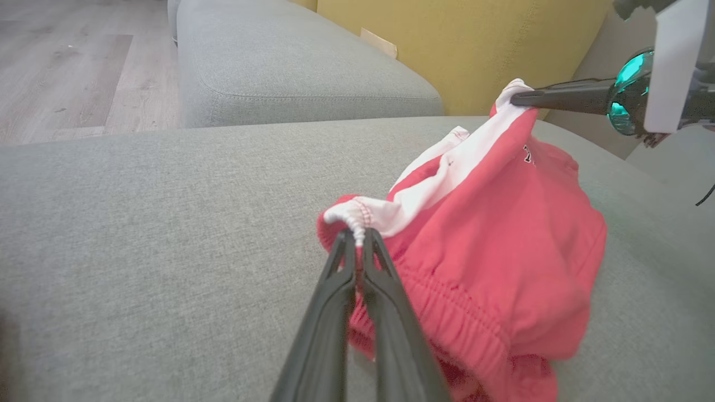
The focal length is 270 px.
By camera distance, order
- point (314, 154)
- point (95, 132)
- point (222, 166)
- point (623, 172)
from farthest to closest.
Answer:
point (95, 132) → point (623, 172) → point (314, 154) → point (222, 166)

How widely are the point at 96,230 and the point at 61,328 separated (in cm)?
6.2

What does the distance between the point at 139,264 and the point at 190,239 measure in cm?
2.8

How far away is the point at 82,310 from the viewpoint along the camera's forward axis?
0.399 feet

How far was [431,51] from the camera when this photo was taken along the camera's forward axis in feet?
2.425

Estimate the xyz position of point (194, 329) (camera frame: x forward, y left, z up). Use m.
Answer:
(0.126, 0.077, -0.055)

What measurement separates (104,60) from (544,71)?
184.0 cm

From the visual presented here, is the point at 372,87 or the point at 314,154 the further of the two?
the point at 372,87

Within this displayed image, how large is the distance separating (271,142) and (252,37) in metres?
0.489

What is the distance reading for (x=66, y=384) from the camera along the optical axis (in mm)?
101

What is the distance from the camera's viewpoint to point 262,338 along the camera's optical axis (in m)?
0.129

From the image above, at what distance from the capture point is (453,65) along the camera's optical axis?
0.684 metres

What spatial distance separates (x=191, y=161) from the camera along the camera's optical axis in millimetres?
224

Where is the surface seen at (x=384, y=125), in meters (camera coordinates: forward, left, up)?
(0.356, -0.034, 0.115)

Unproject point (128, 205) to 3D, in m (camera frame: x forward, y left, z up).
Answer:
(0.174, 0.151, 0.005)

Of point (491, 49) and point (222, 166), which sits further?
point (491, 49)

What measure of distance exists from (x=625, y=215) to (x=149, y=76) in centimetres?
167.8

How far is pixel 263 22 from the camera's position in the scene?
28.90 inches

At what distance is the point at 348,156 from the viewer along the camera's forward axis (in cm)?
26.6

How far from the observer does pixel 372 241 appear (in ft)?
0.307

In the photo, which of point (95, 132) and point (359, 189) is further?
point (95, 132)

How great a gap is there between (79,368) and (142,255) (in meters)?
0.059

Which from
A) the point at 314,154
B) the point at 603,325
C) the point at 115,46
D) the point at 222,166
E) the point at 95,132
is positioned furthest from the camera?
the point at 115,46
